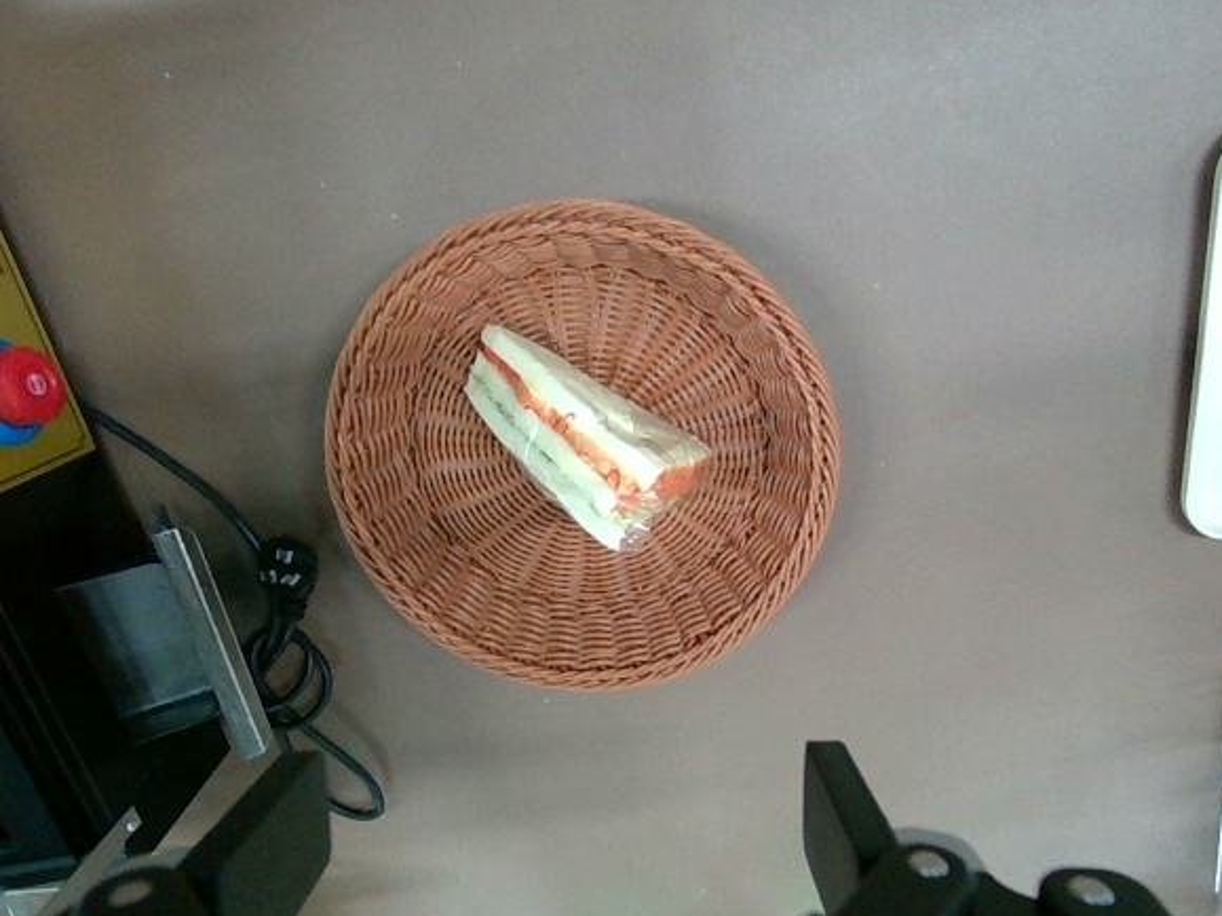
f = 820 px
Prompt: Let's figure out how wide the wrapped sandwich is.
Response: 0.065 m

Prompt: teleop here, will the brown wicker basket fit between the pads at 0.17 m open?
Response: no

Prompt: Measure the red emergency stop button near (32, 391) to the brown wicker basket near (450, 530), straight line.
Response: 0.235 m

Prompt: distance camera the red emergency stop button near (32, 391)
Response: 0.441 m

